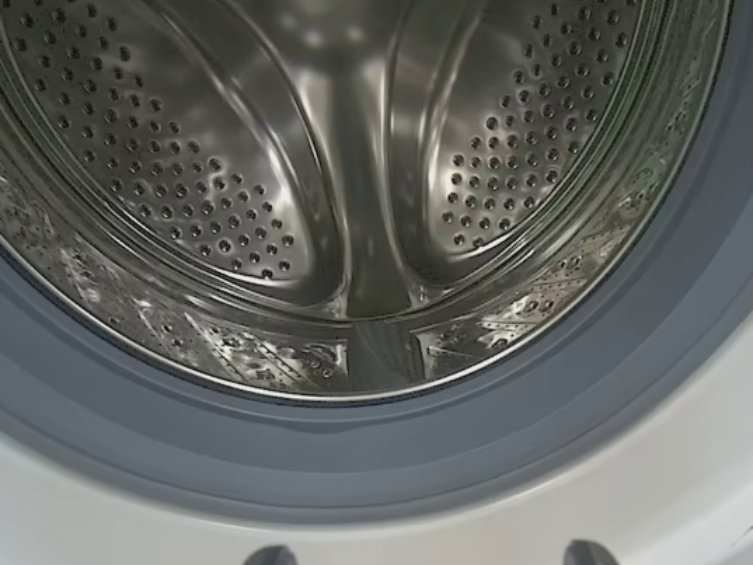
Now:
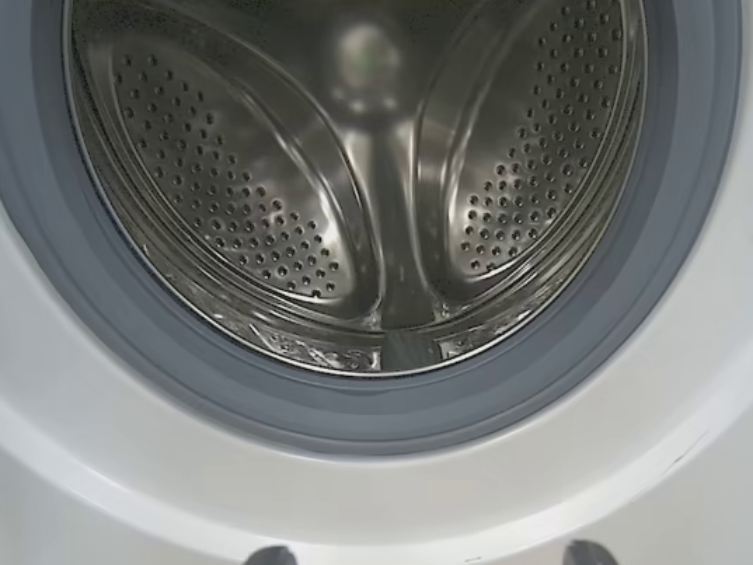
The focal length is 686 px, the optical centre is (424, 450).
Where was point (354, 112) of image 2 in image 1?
[309, 46]
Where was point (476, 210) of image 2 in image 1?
[460, 173]
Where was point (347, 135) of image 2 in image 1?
[300, 75]
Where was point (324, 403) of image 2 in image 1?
[264, 454]
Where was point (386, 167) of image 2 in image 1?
[350, 116]
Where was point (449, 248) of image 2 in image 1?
[428, 220]
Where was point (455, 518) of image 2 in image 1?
out of view
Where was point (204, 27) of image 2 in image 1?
out of view
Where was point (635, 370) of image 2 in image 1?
[706, 409]
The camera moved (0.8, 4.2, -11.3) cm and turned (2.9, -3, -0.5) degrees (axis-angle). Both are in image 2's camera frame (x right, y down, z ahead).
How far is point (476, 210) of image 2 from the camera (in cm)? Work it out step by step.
In image 1: (460, 173)
Lens distortion: small
With the camera's turn undone = (460, 173) rotated by (-2.9, 3, 0.5) degrees = (497, 212)
Shift in x = 497 - 476 = 21 px
Pixels from centre = 497 - 424 = 73 px
Depth = (focal length · move right - pixels from centre · move ahead) / shift = (686 · 0.8 - 73 · (-11.3)) / 21 = (548.8 - (-824.9)) / 21 = 1373.7 / 21 = 65.4 cm
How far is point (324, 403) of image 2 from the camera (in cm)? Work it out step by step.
In image 1: (264, 454)
Lens distortion: small
With the camera's turn undone = (264, 454) rotated by (-2.9, 3, 0.5) degrees = (301, 487)
Shift in y = 487 - 403 = 84 px
Pixels from centre = 487 - 450 = 37 px
Depth = (focal length · move down - pixels from centre · move ahead) / shift = (686 · 4.2 - 37 · (-11.3)) / 84 = (2881.2 - (-418.1)) / 84 = 3299.3 / 84 = 39.3 cm
